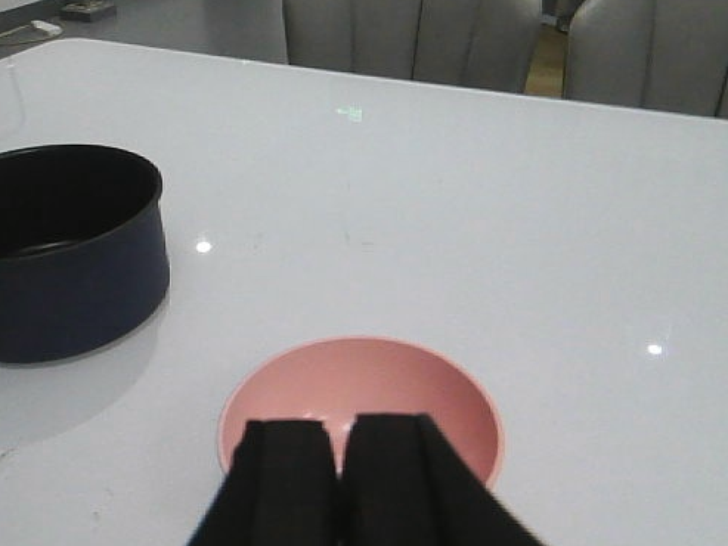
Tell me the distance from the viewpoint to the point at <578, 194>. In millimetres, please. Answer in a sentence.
The camera is separated from the point at <578, 194> by 674 mm.
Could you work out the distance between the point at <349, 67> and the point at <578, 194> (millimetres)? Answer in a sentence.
The straight-line distance between the point at <349, 67> and the point at <578, 194> is 867 mm.
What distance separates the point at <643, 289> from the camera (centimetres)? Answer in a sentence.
Measured from the camera, the point at <643, 289> is 54.6 cm away.
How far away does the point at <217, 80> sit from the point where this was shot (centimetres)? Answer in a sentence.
The point at <217, 80> lies at roughly 94.7 cm from the camera.
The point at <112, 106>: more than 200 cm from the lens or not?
No
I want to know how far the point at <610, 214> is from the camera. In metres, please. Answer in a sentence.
Looking through the camera, the point at <610, 214> is about 0.642 m away.
